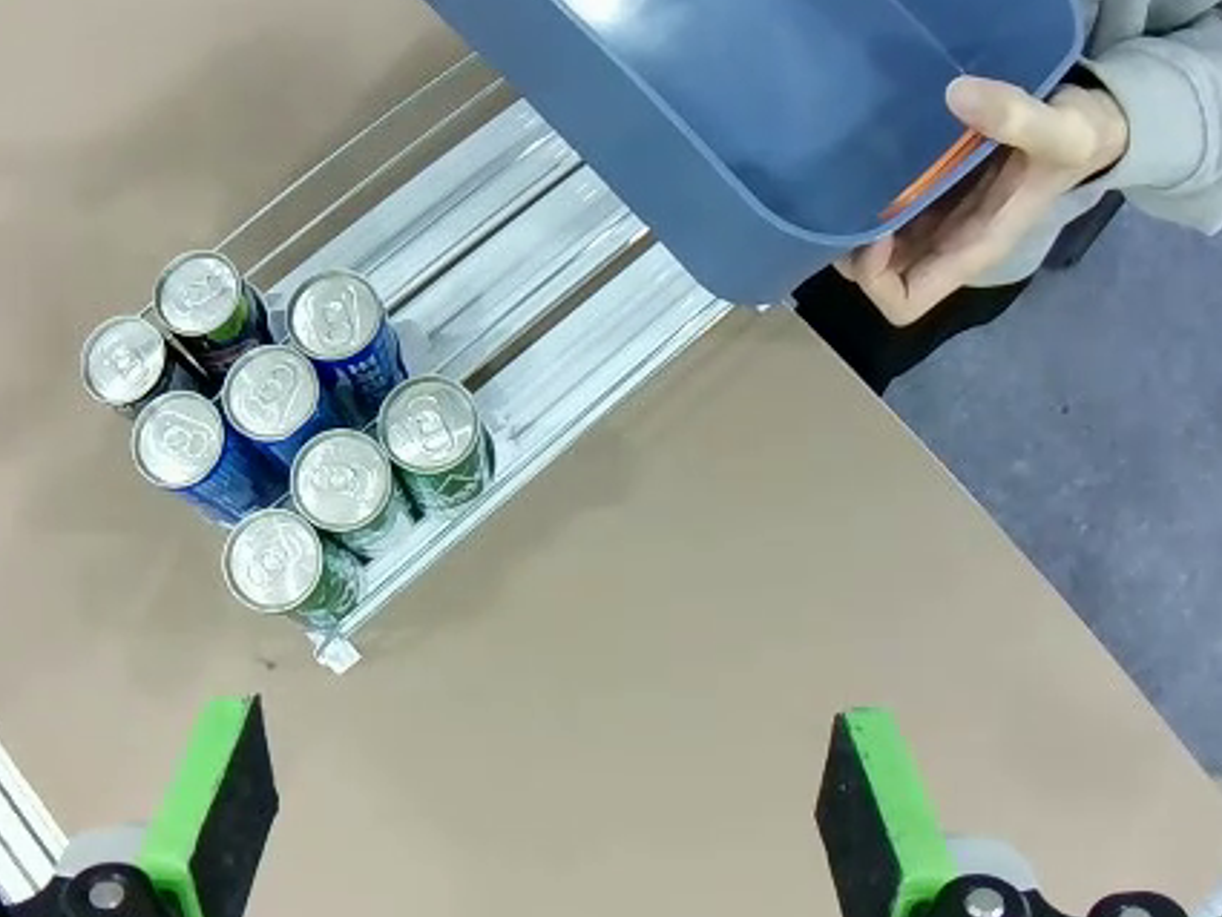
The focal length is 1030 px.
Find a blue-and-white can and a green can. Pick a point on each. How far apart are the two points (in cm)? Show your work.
Blue-and-white can: pixel (182, 444), depth ≈ 51.4 cm
Green can: pixel (432, 429), depth ≈ 51.6 cm
Offset in the image plane ≈ 13.1 cm
Depth offset = 51.6 − 51.4 = 0.2 cm
Straight-line distance = √(offset in the image plane² + depth offset²) = √(13.1² + 0.2²) = 13.1 cm
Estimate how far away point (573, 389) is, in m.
0.66
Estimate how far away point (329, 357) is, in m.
0.53
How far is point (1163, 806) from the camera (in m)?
0.59
